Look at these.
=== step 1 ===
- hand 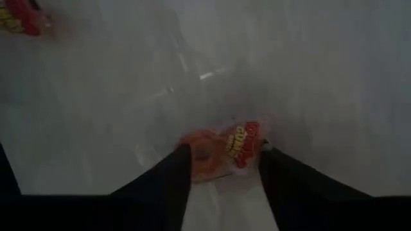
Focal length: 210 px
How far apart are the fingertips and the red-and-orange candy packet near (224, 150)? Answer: Distance is 1.3 cm.
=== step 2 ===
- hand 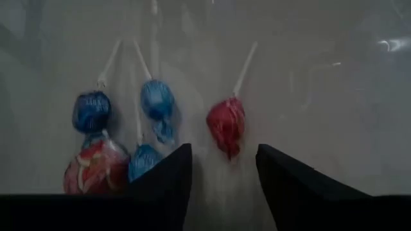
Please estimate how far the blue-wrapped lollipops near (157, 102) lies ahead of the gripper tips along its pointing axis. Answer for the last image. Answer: 1.4 cm forward.
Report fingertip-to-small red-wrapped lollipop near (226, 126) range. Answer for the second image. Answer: Roughly 1.5 cm.
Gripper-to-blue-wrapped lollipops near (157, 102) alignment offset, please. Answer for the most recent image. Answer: Move the gripper 3.8 cm to the left and 2.2 cm up.
